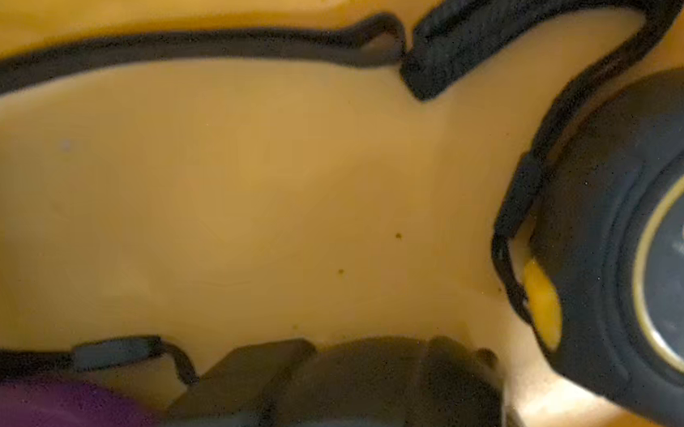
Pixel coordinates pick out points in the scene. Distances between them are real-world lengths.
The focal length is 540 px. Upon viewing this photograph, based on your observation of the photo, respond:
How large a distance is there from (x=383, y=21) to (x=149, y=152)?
0.176 feet

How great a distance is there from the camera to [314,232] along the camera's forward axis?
123 millimetres

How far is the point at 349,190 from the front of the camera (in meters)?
0.120

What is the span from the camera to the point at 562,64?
10.8 centimetres

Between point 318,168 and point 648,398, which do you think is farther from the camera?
point 318,168

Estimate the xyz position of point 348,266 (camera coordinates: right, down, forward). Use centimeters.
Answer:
(0.2, 1.1, 12.3)

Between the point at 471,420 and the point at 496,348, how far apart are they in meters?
0.033

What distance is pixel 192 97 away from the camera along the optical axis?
122 millimetres

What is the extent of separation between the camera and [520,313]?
114 millimetres

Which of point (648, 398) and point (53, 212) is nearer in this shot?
point (648, 398)

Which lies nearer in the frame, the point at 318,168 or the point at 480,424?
the point at 480,424

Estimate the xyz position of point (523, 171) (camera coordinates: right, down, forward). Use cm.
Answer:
(3.6, -0.8, 10.6)

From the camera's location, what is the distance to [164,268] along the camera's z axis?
130 mm

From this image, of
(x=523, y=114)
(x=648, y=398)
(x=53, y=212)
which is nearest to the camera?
(x=648, y=398)

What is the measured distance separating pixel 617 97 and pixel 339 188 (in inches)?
2.30

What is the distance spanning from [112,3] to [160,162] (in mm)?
28

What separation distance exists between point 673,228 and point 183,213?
9.7cm

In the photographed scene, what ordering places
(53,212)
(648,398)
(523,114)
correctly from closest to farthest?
1. (648,398)
2. (523,114)
3. (53,212)

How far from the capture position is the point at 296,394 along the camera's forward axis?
0.333 ft

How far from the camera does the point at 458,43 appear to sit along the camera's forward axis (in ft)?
0.339

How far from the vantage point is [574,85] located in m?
0.105

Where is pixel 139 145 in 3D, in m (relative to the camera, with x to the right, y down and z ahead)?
(-0.039, -0.012, 0.126)

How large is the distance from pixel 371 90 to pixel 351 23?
0.012 metres
